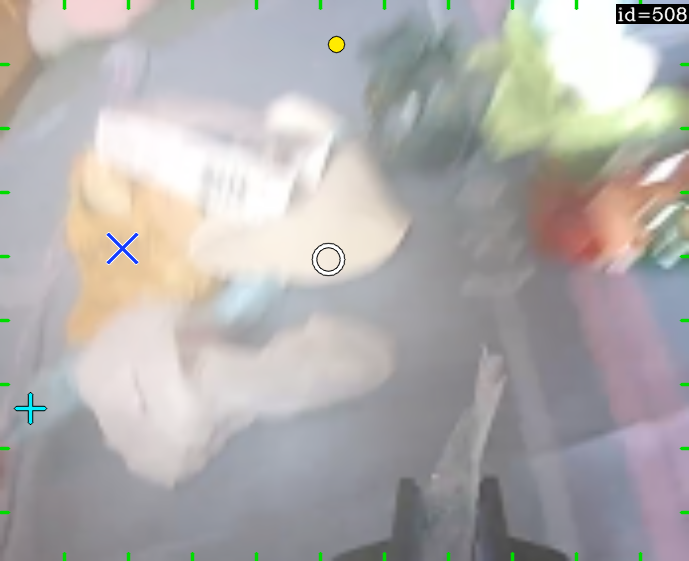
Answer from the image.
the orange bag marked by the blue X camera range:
12.9in
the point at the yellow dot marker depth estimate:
18.1in
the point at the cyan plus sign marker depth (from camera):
11.6in
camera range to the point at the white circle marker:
11.3in
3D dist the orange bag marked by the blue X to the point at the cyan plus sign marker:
3.8in
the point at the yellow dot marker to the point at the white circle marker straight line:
9.6in
